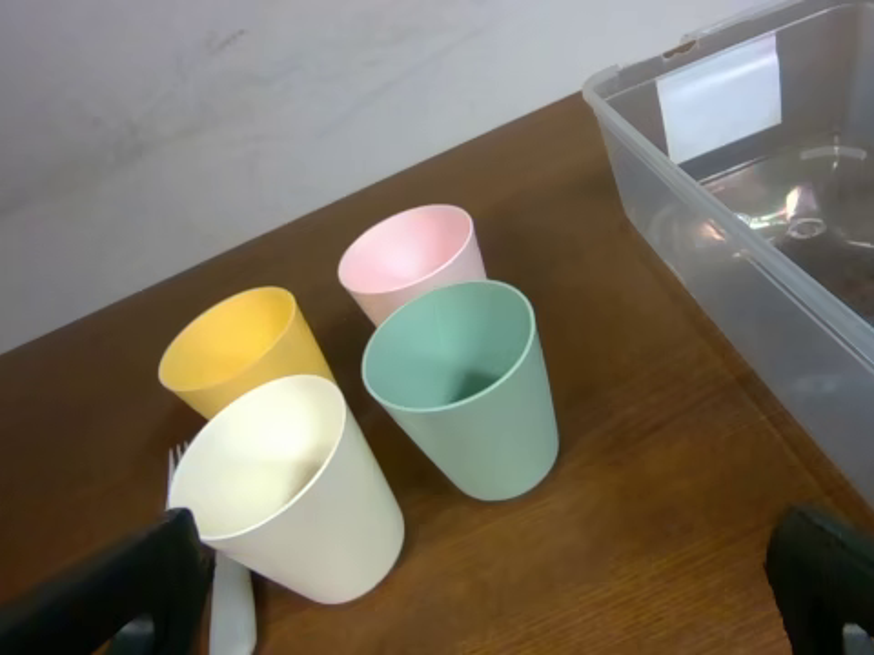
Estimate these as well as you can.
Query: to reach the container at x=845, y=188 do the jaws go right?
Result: yes
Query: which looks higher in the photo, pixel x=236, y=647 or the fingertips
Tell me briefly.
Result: In the photo, the fingertips appear higher than pixel x=236, y=647.
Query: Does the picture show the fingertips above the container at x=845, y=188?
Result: No.
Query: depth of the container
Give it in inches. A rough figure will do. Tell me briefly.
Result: The camera is 14 in from the container.
